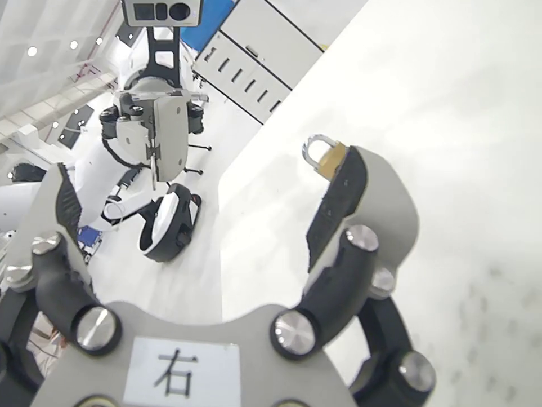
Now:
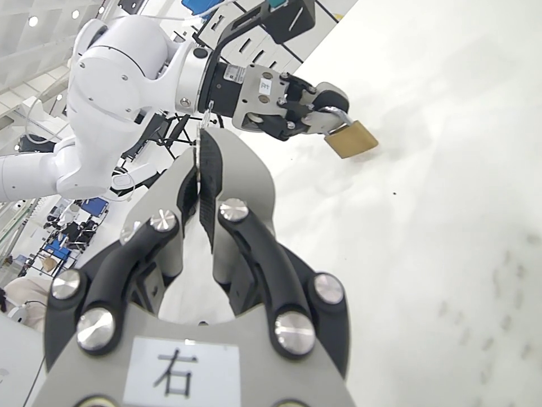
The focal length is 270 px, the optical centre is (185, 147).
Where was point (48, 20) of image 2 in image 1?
[47, 50]
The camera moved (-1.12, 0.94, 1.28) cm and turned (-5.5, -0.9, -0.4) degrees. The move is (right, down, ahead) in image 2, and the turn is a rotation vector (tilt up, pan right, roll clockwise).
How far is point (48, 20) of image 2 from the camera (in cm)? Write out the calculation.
In image 1: (47, 50)
Lens distortion: too large to triangulate
Estimated depth: about 500.7 cm
